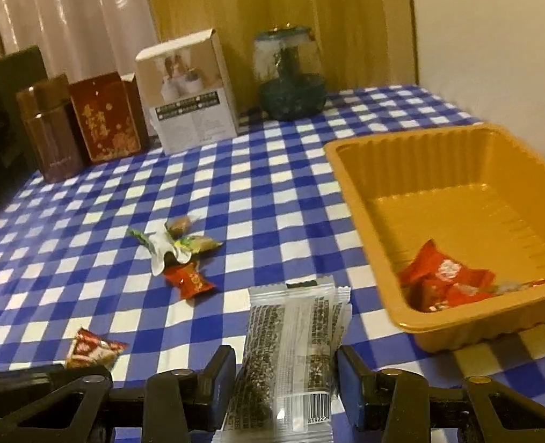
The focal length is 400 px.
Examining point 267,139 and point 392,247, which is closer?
point 392,247

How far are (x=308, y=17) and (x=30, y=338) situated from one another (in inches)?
27.62

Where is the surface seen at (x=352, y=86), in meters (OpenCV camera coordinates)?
(0.163, -0.282, 0.791)

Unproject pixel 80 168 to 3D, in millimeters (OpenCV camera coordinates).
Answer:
(-364, -107, 700)

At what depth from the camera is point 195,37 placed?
2.013 feet

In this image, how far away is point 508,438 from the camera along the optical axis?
0.185 feet

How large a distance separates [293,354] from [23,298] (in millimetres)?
400

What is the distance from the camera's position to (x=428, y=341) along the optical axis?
0.235 m

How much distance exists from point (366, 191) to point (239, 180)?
0.606 ft

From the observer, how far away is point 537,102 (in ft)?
1.405

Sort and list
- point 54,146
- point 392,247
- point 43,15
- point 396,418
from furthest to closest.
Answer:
1. point 43,15
2. point 54,146
3. point 392,247
4. point 396,418

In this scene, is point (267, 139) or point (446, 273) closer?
point (446, 273)

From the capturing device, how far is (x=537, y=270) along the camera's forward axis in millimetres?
290

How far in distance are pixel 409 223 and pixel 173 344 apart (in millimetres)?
248

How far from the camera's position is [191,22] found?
688mm

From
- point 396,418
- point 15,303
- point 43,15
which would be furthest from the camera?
point 43,15

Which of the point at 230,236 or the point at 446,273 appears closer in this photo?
the point at 446,273

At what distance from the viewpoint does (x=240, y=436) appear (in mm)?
116

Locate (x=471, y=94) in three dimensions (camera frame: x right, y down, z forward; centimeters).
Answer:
(33.0, -22.1, 59.6)

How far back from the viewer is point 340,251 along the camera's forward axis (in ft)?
1.209

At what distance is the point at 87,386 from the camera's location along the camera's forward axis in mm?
81

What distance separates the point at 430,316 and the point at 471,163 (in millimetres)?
281

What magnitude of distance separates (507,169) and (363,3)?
1.646ft
